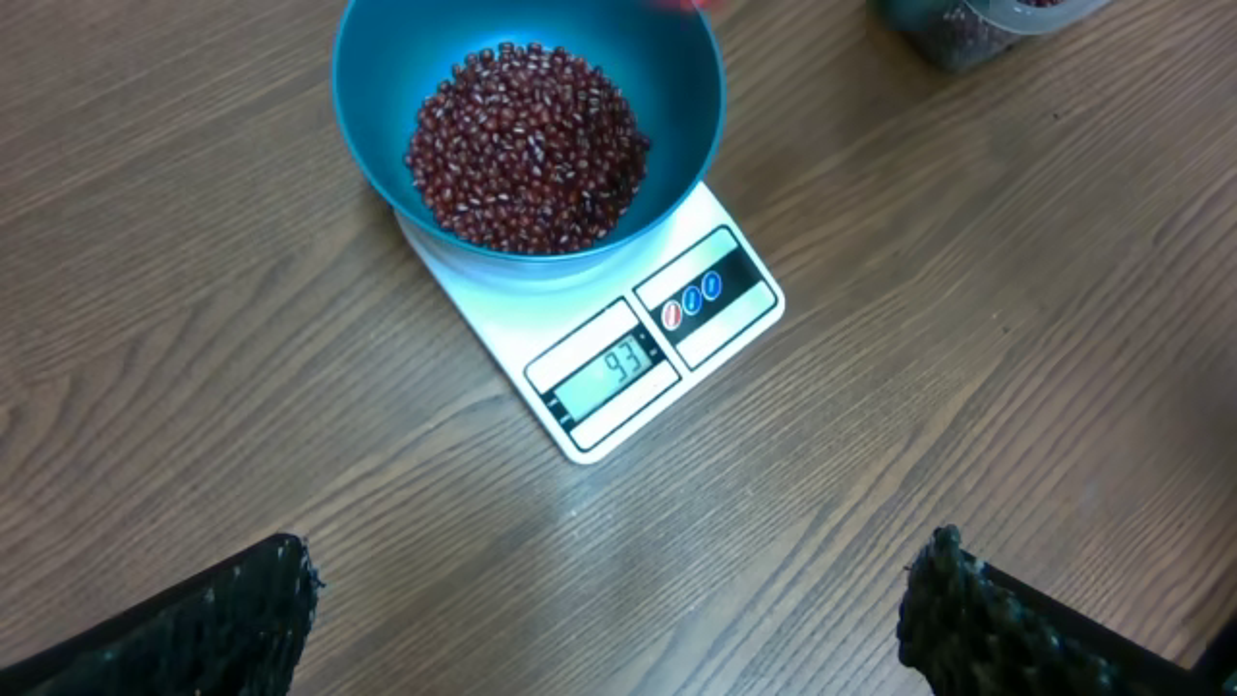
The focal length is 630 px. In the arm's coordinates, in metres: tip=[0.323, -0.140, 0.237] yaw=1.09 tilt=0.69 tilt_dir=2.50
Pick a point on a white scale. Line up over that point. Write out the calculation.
White scale: pixel (607, 335)
Going straight down, the gripper lands at: (557, 515)
Error right in the image ≈ 0.022 m
Error up in the image ≈ 0.092 m
Image right, in the arm's axes = (cos(yaw), sin(yaw)) = (cos(1.09), sin(1.09)) = (0.462, 0.887)
Image up, in the arm's axes = (-sin(yaw), cos(yaw)) = (-0.887, 0.462)
Move = error right * image right + error up * image up = 0.022 * (0.462, 0.887) + 0.092 * (-0.887, 0.462) = (-0.071, 0.062) m
Target = tip + move = (0.323, -0.140) + (-0.071, 0.062) = (0.252, -0.078) m
Distance to move = sqrt((-0.071)^2 + 0.062^2) = 0.094 m
Lined up already (within 0.02 m)? 0.094 >= 0.02, so no
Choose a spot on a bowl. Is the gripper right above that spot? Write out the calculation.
Bowl: pixel (406, 37)
Going straight down, the gripper lands at: (557, 515)
Error right in the image ≈ -0.081 m
Error up in the image ≈ 0.217 m
Image right, in the arm's axes = (cos(yaw), sin(yaw)) = (cos(1.09), sin(1.09)) = (0.462, 0.887)
Image up, in the arm's axes = (-sin(yaw), cos(yaw)) = (-0.887, 0.462)
Move = error right * image right + error up * image up = -0.081 * (0.462, 0.887) + 0.217 * (-0.887, 0.462) = (-0.230, 0.028) m
Target = tip + move = (0.323, -0.140) + (-0.230, 0.028) = (0.093, -0.112) m
Distance to move = sqrt((-0.230)^2 + 0.028^2) = 0.232 m
Lined up (within 0.02 m)? 0.232 >= 0.02, so no
